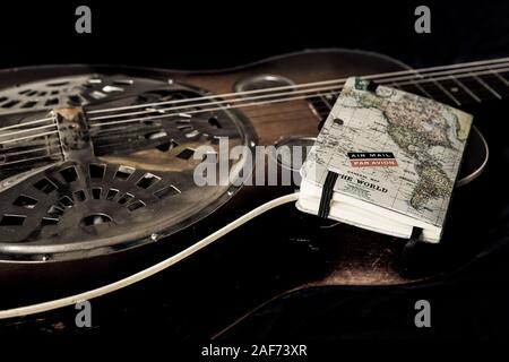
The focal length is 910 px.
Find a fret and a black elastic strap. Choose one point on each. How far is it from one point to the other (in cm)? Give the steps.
Fret: at (457, 91), depth ≈ 79.0 cm
Black elastic strap: at (327, 195), depth ≈ 64.7 cm
Difference across the image ≈ 15.2 cm
Depth difference = 79.0 - 64.7 = 14.3 cm
Straight-line distance = sqrt(difference across the image^2 + depth difference^2) = sqrt(15.2^2 + 14.3^2) = 20.9 cm
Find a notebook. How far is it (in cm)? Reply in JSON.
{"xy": [385, 162], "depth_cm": 67.6}
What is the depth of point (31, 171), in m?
0.684
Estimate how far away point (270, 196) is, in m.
0.677
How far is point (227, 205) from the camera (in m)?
0.673
